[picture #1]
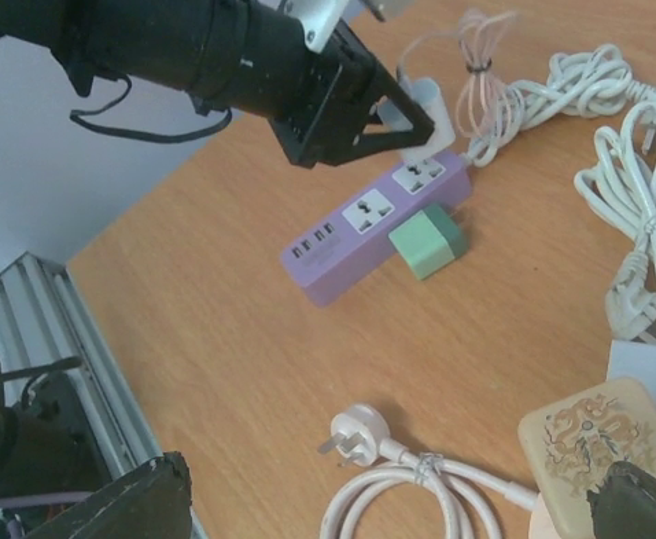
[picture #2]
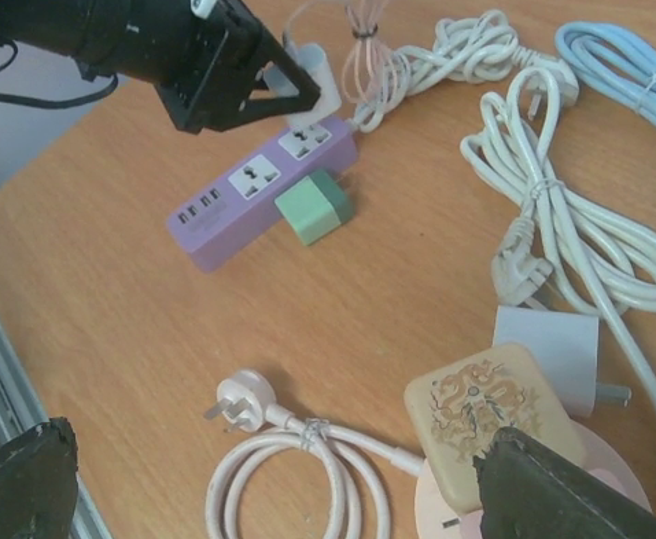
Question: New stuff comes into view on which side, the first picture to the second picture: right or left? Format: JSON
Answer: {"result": "right"}

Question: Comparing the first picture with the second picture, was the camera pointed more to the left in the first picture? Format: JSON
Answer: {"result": "yes"}

